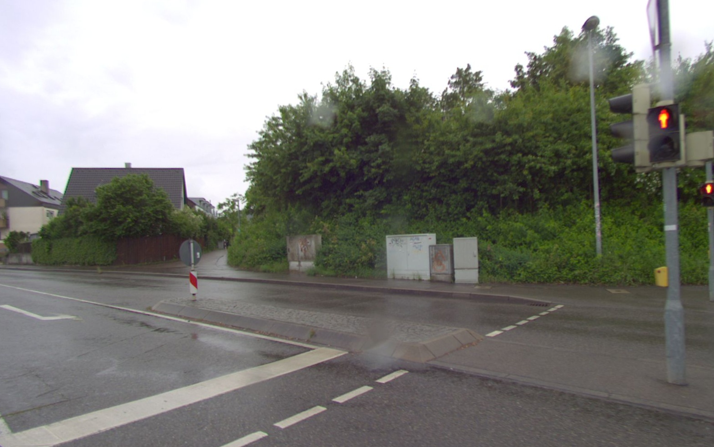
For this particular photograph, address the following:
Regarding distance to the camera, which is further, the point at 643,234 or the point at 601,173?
the point at 601,173

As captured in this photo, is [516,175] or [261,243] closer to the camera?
[516,175]

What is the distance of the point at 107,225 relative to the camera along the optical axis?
2758 cm

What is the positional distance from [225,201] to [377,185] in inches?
1354

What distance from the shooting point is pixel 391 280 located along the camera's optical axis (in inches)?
633

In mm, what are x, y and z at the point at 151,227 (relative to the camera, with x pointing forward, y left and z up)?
(29028, 13034, -284)

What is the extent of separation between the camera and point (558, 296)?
1161 cm

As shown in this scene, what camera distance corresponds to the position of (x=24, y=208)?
63.4 m

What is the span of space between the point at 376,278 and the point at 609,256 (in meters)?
7.77

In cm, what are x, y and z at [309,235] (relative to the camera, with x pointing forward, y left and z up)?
(2099, 218, -52)

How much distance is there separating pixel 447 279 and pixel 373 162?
7176mm

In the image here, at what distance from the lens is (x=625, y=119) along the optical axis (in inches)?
188

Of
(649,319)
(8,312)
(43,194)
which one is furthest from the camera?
(43,194)

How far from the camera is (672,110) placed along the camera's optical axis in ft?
14.2

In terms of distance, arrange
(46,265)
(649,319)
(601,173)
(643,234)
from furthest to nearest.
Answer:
(46,265) > (601,173) > (643,234) > (649,319)

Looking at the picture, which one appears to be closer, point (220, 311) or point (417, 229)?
point (220, 311)

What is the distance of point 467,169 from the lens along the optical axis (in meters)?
17.8

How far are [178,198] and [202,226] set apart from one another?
9.29 meters

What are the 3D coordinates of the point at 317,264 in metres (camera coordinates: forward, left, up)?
(19.02, 1.63, -1.67)

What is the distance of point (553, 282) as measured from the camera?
14.1 metres

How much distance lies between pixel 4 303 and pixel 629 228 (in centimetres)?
1950

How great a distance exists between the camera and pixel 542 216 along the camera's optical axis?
1704 cm

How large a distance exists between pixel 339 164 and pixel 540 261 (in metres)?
9.60
